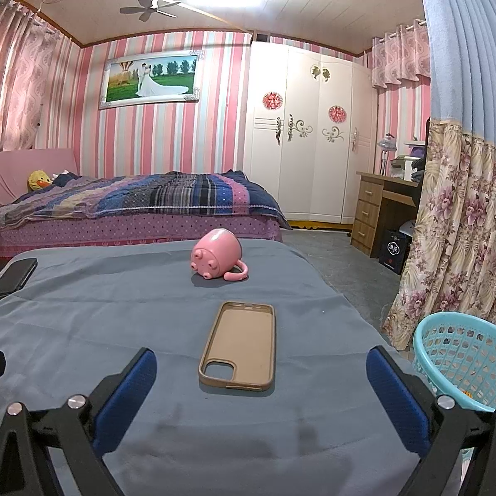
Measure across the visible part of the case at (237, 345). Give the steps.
Physical span ~ 7.8 cm
Edges: (207, 342), (275, 349)
Span in pixels = sqrt((275 - 207)**2 + (349 - 342)**2) = 68 px
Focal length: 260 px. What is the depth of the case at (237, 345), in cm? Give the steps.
Depth = focal length * physical span / span in pixels = 260 * 7.8 / 68 = 29.8 cm
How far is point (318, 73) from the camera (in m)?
2.161
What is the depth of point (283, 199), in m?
2.709
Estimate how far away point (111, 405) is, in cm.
6.4
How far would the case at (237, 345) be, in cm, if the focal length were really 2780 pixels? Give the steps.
Depth = focal length * physical span / span in pixels = 2780 * 7.8 / 68 = 318.9 cm
